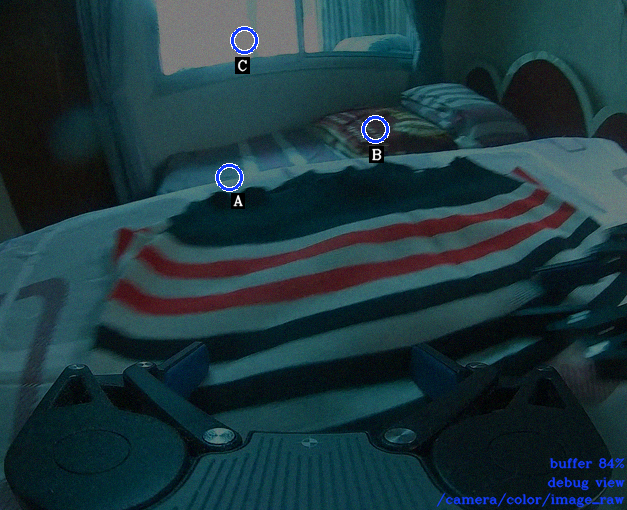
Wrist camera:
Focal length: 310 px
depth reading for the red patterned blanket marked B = 48 inches.
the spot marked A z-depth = 46 inches.
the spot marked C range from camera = 59 inches.
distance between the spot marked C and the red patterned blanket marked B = 41 inches.
